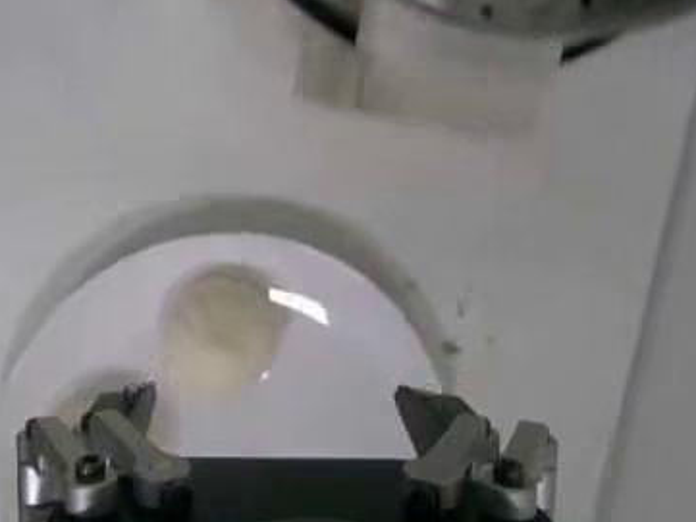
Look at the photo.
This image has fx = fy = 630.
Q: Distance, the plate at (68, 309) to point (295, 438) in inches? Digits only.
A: 7.4
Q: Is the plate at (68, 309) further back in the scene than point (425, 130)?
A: nope
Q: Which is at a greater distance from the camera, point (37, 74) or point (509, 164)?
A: point (509, 164)
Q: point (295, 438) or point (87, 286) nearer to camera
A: point (87, 286)
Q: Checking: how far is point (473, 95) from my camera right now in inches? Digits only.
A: 10.8
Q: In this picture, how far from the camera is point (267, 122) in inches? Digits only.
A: 17.3
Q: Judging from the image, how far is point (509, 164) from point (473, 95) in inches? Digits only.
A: 9.0
